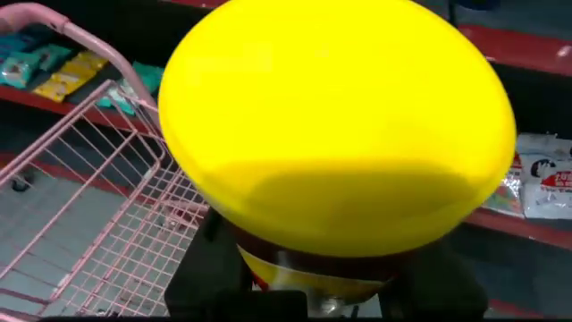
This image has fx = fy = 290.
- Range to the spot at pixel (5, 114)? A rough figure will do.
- 127 centimeters
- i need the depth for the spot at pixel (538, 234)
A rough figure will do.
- 69 centimeters
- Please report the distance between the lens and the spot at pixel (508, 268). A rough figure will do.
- 104 centimeters
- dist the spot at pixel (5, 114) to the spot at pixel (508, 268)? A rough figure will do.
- 214 centimeters
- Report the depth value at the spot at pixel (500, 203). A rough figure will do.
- 69 centimeters
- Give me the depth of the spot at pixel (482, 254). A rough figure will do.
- 105 centimeters
